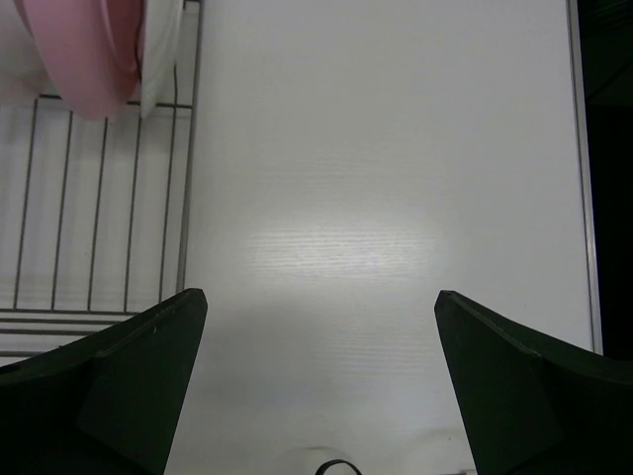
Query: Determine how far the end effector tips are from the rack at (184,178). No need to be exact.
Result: 27 cm
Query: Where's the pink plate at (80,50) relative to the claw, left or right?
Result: Left
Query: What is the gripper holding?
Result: Nothing, it's empty
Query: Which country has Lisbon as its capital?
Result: Portugal
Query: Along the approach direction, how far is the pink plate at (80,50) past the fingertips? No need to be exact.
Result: 16 cm
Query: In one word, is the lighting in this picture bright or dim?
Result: Dim
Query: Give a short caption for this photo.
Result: Wire dish rack on a white surface
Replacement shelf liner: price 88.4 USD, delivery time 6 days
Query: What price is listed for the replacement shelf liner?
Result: 88.4 USD
